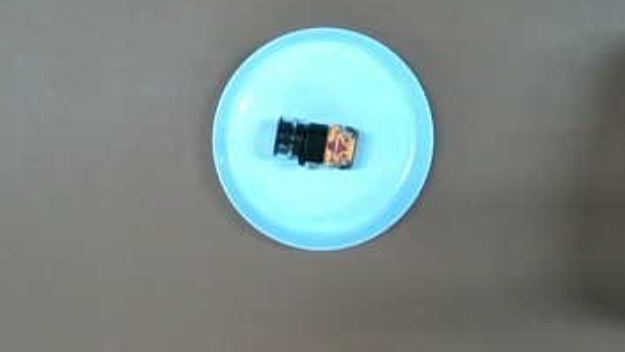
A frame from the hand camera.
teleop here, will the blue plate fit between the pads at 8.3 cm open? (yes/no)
No

